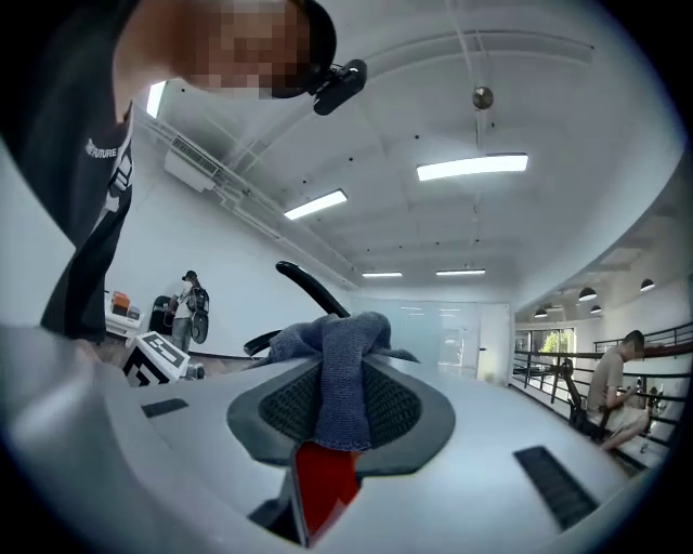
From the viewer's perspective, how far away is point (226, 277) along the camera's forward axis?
115.27 inches

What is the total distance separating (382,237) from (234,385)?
458.2 cm

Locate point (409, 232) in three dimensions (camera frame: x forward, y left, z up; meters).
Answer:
(3.907, -1.685, 1.069)

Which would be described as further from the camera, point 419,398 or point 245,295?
point 245,295

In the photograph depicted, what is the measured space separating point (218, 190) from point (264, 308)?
2671mm

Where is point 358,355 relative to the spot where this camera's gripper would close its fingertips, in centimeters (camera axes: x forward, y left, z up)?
(-1.2, -1.7, 0.3)

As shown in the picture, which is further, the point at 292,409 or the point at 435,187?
the point at 435,187

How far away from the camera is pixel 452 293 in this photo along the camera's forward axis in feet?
14.38

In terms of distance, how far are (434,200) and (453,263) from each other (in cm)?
243.1

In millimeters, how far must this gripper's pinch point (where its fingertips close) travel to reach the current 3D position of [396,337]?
5192

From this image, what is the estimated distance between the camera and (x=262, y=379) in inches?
2.58

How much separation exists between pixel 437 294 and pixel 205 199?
638.6 centimetres

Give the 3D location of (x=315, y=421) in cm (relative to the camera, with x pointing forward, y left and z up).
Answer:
(8.5, 1.8, -9.7)

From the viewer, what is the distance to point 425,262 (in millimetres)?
4922

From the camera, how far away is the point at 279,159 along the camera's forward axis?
2458 mm

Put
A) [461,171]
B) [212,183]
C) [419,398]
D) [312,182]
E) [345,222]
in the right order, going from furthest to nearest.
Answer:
[345,222] > [312,182] > [212,183] > [461,171] > [419,398]

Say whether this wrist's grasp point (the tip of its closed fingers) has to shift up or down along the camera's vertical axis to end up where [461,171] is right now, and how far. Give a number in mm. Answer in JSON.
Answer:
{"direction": "up", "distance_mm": 1134}

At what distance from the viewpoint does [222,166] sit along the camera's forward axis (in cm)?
201.5

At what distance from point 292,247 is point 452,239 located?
403.0 centimetres

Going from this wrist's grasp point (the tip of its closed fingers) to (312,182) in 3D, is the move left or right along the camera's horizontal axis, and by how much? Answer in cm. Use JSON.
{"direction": "left", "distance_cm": 60.0}

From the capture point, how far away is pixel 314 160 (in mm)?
2467

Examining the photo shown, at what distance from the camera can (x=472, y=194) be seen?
237.1 centimetres

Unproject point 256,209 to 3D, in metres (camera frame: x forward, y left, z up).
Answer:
(3.052, 1.816, 1.356)

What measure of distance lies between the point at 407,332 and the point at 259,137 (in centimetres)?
565.3

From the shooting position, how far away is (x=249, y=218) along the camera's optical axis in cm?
296.8

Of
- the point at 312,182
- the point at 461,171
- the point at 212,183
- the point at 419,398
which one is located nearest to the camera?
the point at 419,398
